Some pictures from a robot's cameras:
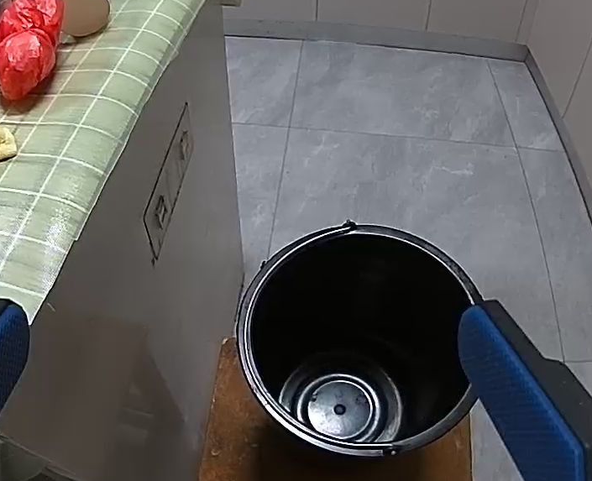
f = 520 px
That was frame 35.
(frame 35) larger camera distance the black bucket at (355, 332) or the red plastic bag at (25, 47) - the black bucket
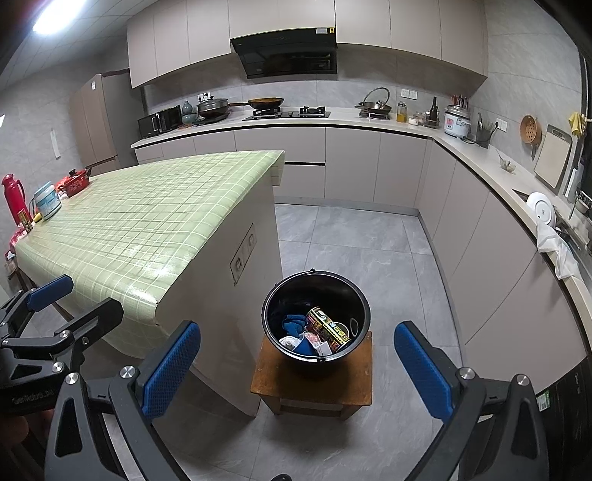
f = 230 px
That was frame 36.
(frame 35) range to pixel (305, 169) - 1.54 meters
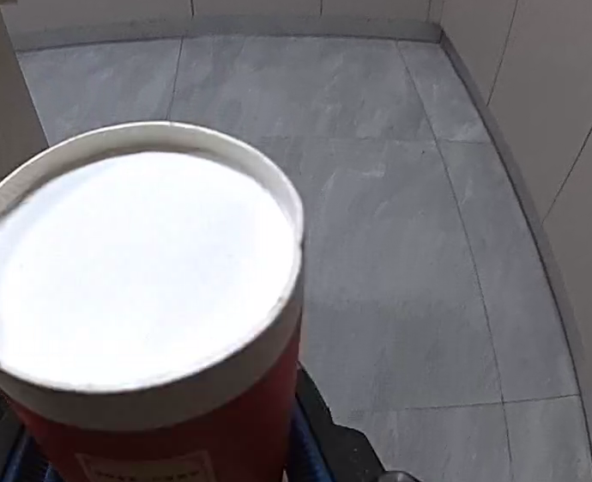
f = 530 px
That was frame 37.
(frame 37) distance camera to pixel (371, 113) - 1.54 meters
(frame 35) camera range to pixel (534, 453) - 0.08 meters
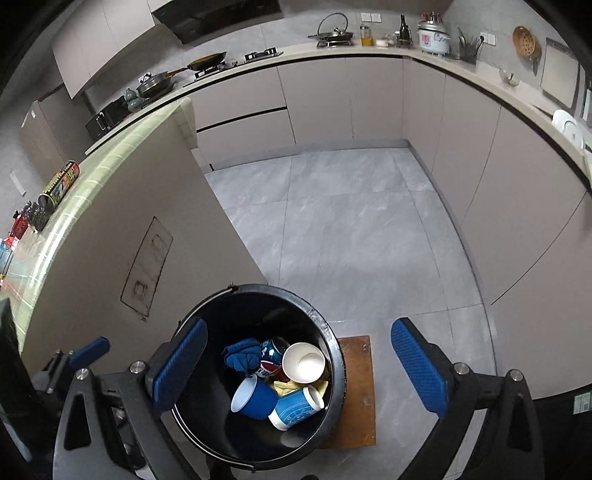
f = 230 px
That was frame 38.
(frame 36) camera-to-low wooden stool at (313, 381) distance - 0.58 meters
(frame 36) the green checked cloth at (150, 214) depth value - 0.48 meters
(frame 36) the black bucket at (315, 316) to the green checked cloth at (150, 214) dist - 0.49 meters
